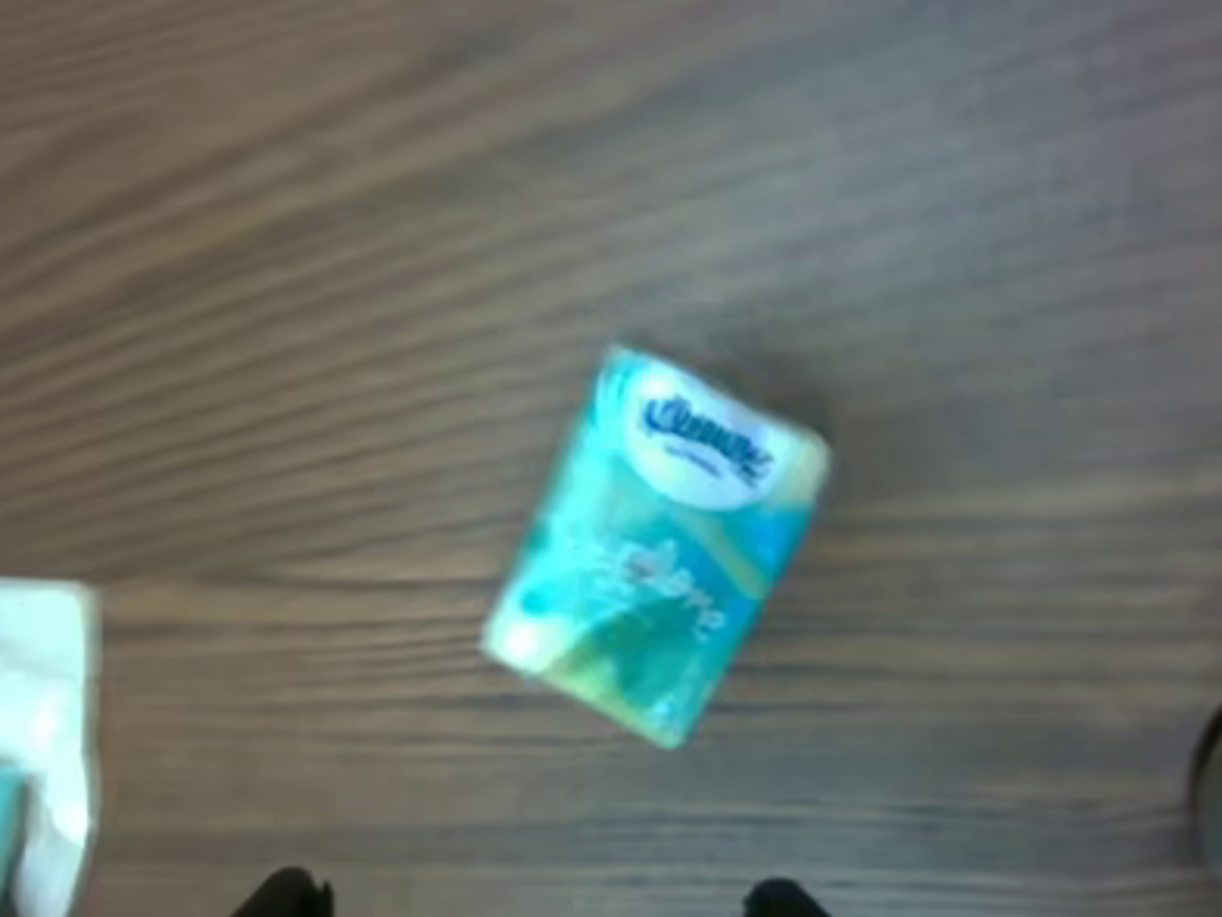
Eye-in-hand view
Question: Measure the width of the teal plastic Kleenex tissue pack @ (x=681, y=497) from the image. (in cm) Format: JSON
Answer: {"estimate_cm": 4.9}

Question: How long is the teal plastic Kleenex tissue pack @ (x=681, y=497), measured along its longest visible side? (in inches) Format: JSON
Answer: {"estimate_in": 2.8}

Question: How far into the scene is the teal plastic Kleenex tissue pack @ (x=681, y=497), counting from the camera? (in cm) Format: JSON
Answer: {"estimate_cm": 20.6}

